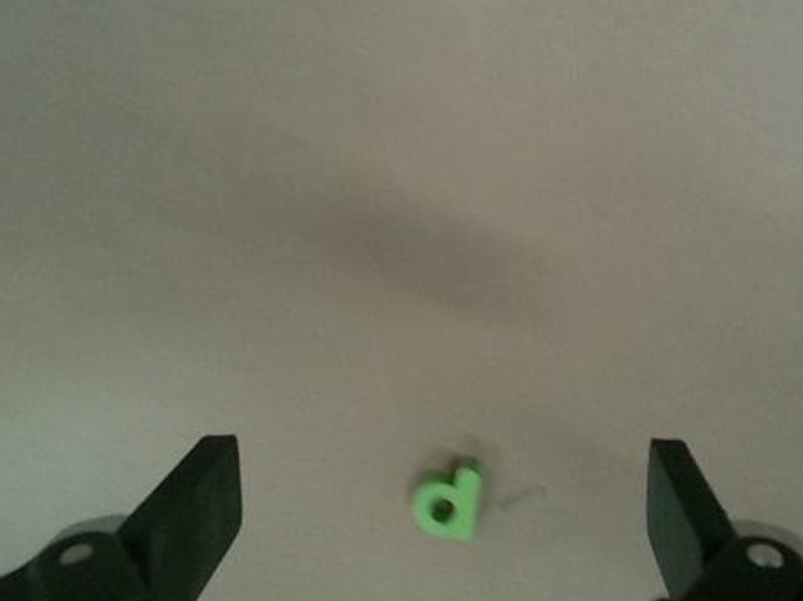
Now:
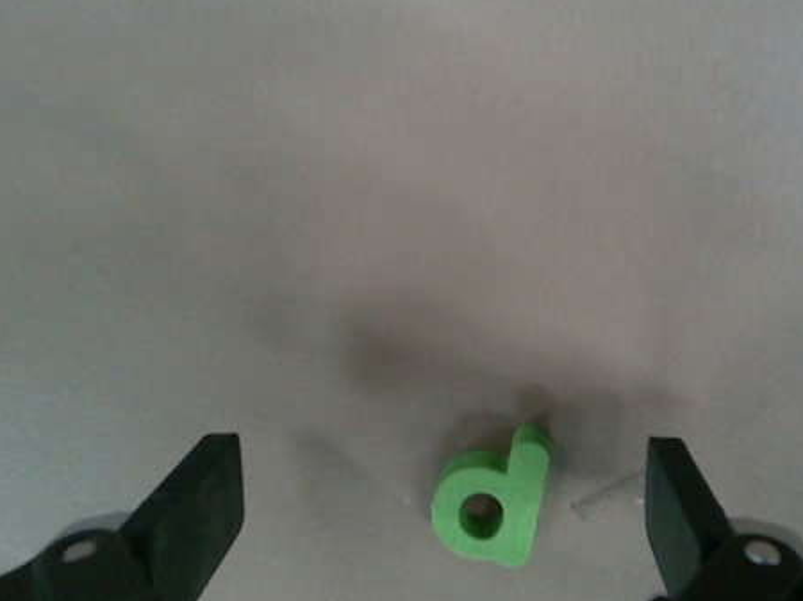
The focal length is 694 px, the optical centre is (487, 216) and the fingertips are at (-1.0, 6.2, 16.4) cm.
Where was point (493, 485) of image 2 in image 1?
[448, 494]
